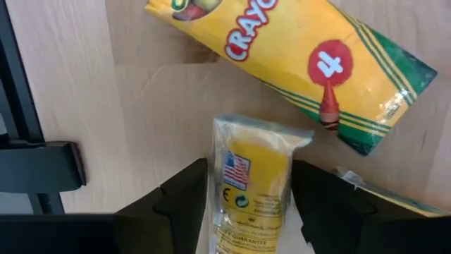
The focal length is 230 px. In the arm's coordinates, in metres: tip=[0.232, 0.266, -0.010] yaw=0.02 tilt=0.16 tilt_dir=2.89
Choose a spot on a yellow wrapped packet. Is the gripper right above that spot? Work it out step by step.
Yellow wrapped packet: at (253, 190)
Where the gripper would land: (248, 167)
Error right in the picture ≈ 0.003 m
Error up in the picture ≈ 0.003 m
Picture right, in the arm's axes = (cos(yaw), sin(yaw)) = (cos(0.02), sin(0.02)) = (1.000, 0.020)
Picture up, in the arm's axes = (-sin(yaw), cos(yaw)) = (-0.020, 1.000)
Move = error right * picture right + error up * picture up = 0.003 * (1.000, 0.020) + 0.003 * (-0.020, 1.000) = (0.003, 0.003) m
Goal = tip + move = (0.232, 0.266) + (0.003, 0.003) = (0.235, 0.269) m
Length of the move = sqrt(0.003^2 + 0.003^2) = 0.004 m
Lined up (within 0.02 m)? 0.004 < 0.02, so yes
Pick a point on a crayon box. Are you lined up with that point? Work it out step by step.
Crayon box: at (296, 64)
Where the gripper would land: (248, 167)
Error right in the picture ≈ 0.014 m
Error up in the picture ≈ 0.049 m
Picture right, in the arm's axes = (cos(yaw), sin(yaw)) = (cos(0.02), sin(0.02)) = (1.000, 0.020)
Picture up, in the arm's axes = (-sin(yaw), cos(yaw)) = (-0.020, 1.000)
Move = error right * picture right + error up * picture up = 0.014 * (1.000, 0.020) + 0.049 * (-0.020, 1.000) = (0.013, 0.049) m
Goal = tip + move = (0.232, 0.266) + (0.013, 0.049) = (0.245, 0.315) m
Length of the move = sqrt(0.013^2 + 0.049^2) = 0.051 m
Lined up (within 0.02 m)? 0.051 >= 0.02, so no
